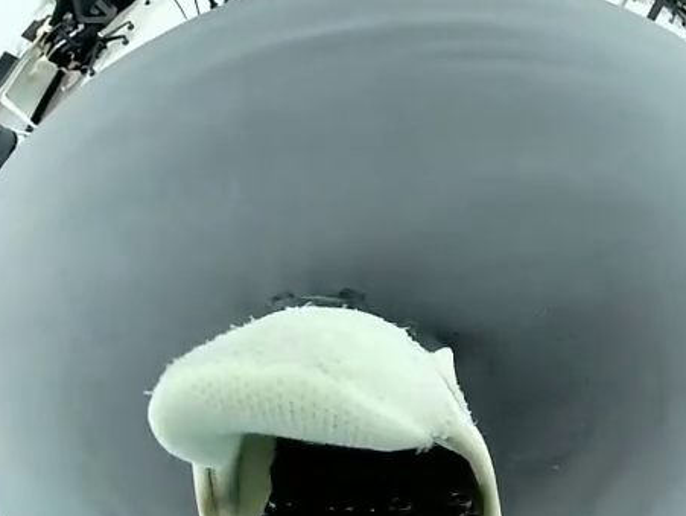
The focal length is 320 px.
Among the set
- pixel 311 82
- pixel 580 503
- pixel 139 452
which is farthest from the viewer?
pixel 311 82

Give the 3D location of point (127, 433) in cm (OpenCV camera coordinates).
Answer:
(-14.4, 10.7, 15.0)

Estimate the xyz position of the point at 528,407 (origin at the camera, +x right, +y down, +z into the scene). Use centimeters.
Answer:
(8.7, 6.9, 12.2)

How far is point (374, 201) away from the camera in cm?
16.3

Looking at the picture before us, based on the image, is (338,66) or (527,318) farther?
(338,66)

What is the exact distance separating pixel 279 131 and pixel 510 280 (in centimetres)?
15.7

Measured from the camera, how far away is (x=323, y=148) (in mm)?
177

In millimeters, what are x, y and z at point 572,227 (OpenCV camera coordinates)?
(123, -20, 142)

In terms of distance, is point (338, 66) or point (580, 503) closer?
point (580, 503)

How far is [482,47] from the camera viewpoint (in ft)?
0.617

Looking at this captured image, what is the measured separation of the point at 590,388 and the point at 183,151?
0.288 meters

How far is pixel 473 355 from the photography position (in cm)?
13.4

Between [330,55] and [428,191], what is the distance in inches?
5.26

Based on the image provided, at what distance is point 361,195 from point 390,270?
0.140 feet

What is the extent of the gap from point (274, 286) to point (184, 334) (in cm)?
6.0

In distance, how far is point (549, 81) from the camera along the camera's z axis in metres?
0.172

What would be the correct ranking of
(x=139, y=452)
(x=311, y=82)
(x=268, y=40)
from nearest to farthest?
1. (x=139, y=452)
2. (x=311, y=82)
3. (x=268, y=40)

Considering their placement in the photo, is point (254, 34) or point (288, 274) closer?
point (288, 274)

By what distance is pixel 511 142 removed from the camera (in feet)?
0.530

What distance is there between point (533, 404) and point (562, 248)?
3.20 inches

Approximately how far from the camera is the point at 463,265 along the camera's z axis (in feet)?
0.480

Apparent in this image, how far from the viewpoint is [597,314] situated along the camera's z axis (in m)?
0.127

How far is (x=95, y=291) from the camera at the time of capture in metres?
0.183
